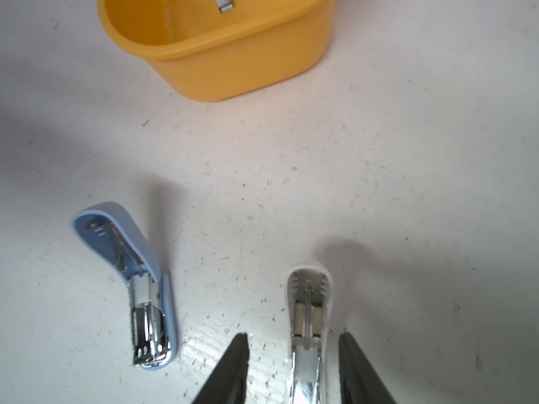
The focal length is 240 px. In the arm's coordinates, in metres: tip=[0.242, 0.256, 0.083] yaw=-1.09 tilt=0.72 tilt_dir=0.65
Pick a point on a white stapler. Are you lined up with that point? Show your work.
White stapler: pixel (307, 322)
Going straight down, the gripper lands at: (302, 320)
Gap right in the picture: about 0.003 m
Gap up in the picture: about -0.001 m
Picture right, in the arm's axes = (cos(yaw), sin(yaw)) = (cos(-1.09), sin(-1.09)) = (0.462, -0.887)
Picture up, in the arm's axes = (-sin(yaw), cos(yaw)) = (0.887, 0.462)
Move = gap right * picture right + gap up * picture up = 0.003 * (0.462, -0.887) + (-0.001) * (0.887, 0.462) = (0.000, -0.003) m
New position = tip + move = (0.242, 0.256) + (0.000, -0.003) = (0.242, 0.253) m
Length of the move = sqrt(0.000^2 + (-0.003)^2) = 0.003 m
Lined up (within 0.02 m)? 0.003 < 0.02, so yes
